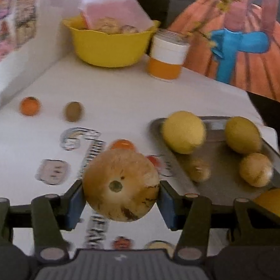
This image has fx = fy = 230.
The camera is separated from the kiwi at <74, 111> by 32.3 centimetres.
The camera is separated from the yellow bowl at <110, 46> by 44.8 centimetres.
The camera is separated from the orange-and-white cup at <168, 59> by 48.2 centimetres.
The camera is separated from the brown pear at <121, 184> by 12.6 centimetres.
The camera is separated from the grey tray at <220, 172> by 28.9 centimetres.
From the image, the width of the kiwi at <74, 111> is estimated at 3.0 centimetres.
